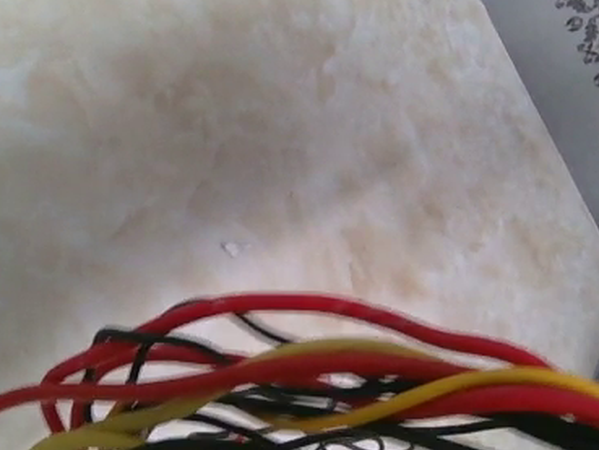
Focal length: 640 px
Which sits further from the lens, the point at [86, 270] or the point at [114, 109]?
=> point at [114, 109]
Which is at less depth: the point at [581, 121] or the point at [395, 283]?
=> point at [395, 283]
What's nearer the camera in this picture, the point at [346, 18] or the point at [401, 424]?
=> point at [401, 424]
How far into the scene is the point at [25, 96], counting from the camera? Answer in mm. Just the number.
=> 217
